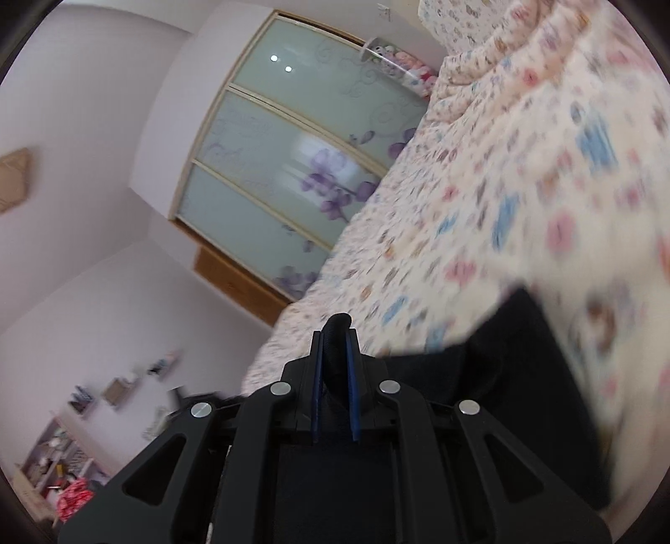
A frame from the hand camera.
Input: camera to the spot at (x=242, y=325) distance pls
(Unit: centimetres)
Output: 347.3 centimetres
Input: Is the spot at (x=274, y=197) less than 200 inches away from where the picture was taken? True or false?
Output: true
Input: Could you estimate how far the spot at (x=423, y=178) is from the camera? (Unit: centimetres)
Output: 54.9 centimetres
